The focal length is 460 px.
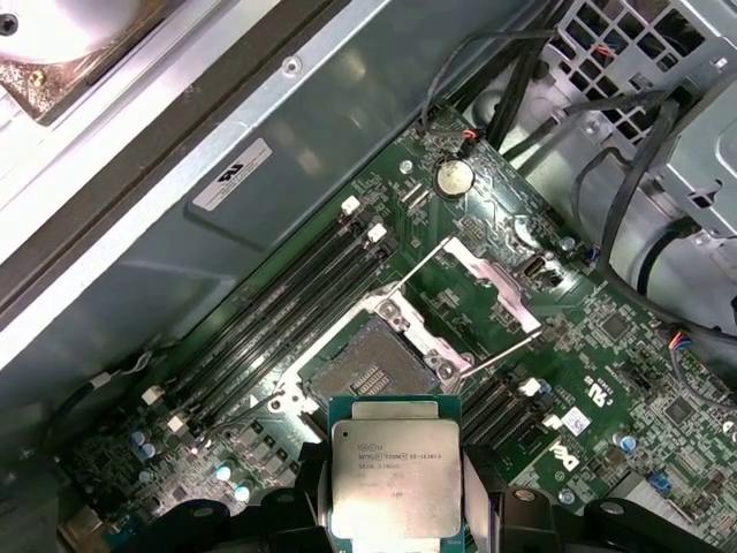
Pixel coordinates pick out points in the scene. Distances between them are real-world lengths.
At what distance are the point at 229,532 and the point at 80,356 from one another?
0.369ft

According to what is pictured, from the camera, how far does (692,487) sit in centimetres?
25.1

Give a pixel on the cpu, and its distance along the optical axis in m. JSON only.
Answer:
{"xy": [394, 477], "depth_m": 0.146}

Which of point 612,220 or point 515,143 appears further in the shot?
point 515,143

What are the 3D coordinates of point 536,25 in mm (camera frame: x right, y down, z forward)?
(93, -143, 250)

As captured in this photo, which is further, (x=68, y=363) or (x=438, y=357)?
(x=438, y=357)

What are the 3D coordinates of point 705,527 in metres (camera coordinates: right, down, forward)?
(0.187, 0.135, 0.250)

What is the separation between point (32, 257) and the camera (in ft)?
0.366

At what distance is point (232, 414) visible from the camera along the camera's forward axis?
258 millimetres

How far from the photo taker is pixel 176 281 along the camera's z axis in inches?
7.37

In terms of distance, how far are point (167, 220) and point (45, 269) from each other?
0.117 feet

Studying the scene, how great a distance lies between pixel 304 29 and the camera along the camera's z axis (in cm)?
11.2

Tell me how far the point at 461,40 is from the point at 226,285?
0.171 meters

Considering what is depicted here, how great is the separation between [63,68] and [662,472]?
0.431 metres

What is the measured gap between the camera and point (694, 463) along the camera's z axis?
25.2cm

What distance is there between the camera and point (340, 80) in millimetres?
147

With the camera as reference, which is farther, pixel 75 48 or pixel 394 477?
pixel 75 48

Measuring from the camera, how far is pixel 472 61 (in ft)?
0.844
